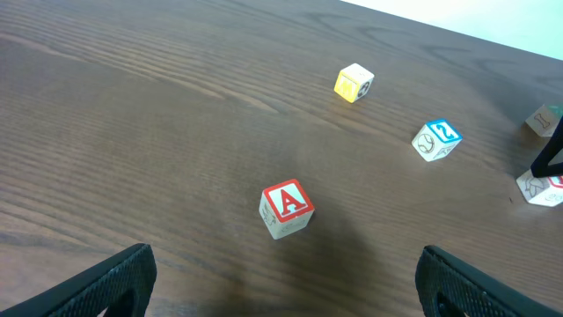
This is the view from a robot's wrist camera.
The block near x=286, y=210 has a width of 1.5 in.
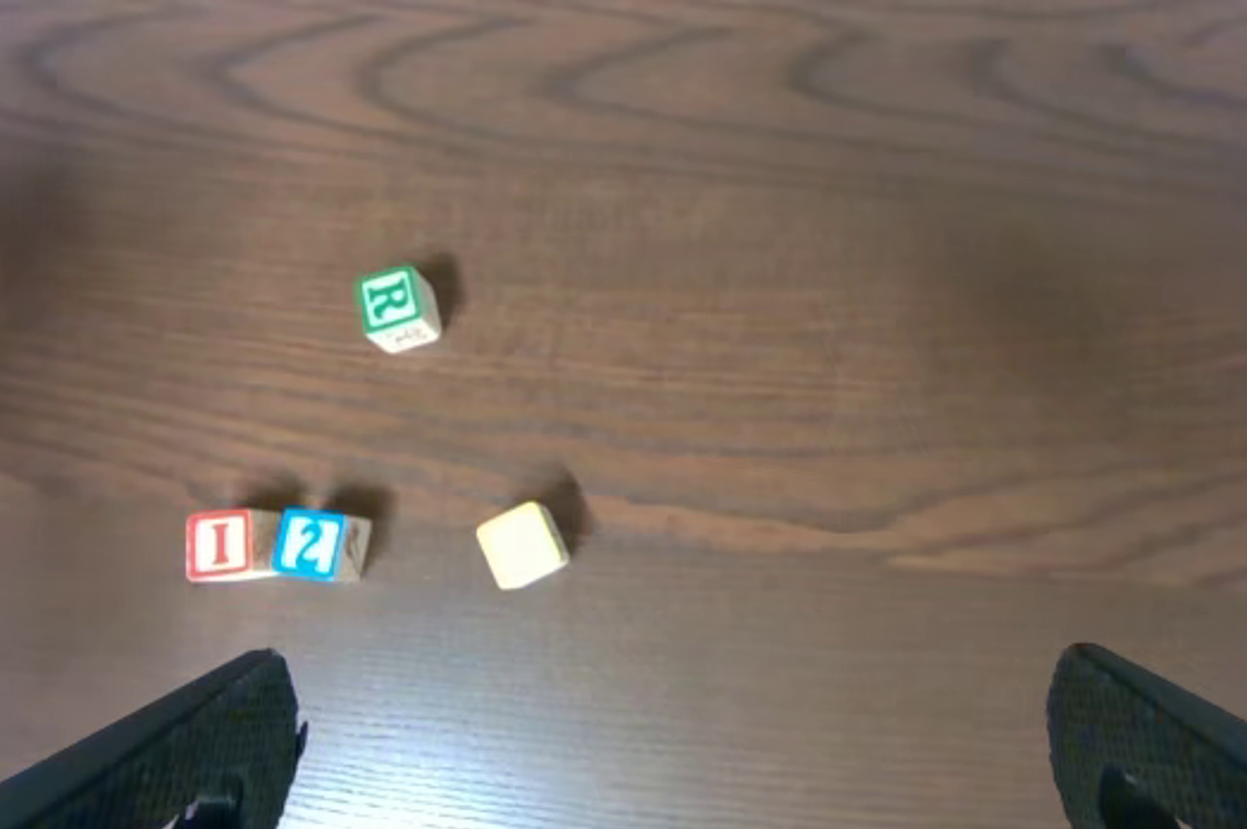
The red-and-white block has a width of 1.5 in.
